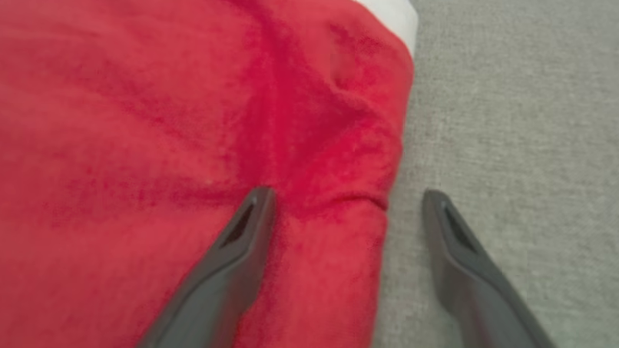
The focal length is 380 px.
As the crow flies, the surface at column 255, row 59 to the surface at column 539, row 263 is 9cm.
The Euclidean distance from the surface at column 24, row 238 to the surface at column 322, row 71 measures 8cm.
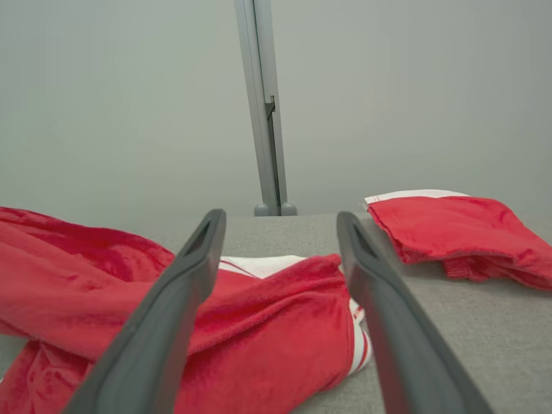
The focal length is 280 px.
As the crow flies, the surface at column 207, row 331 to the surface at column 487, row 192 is 70cm.
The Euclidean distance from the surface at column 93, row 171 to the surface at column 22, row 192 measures 26cm.
